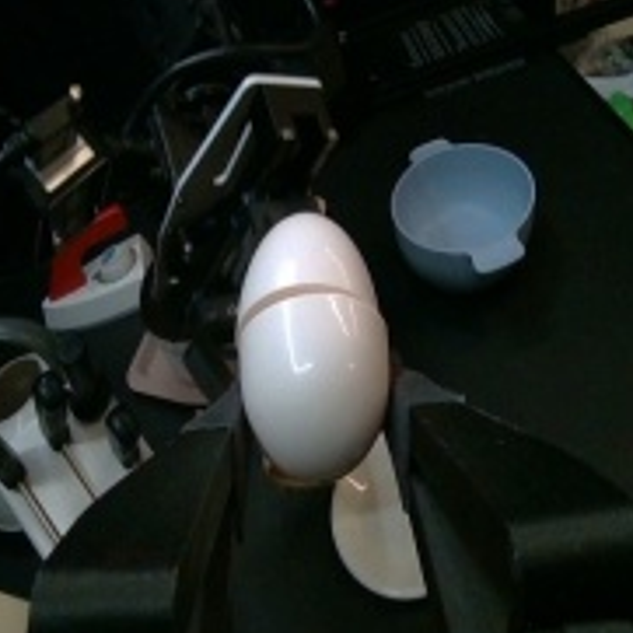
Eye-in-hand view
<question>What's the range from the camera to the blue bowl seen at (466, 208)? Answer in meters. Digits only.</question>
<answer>0.540</answer>
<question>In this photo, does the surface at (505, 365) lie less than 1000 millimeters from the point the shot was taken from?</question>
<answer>Yes.</answer>
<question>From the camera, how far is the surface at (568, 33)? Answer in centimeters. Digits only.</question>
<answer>70.6</answer>
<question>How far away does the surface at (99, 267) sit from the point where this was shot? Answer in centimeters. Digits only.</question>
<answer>53.4</answer>
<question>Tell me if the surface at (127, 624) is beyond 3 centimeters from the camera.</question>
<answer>Yes.</answer>
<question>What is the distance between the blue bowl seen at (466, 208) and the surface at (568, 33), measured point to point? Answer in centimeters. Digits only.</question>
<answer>31.1</answer>
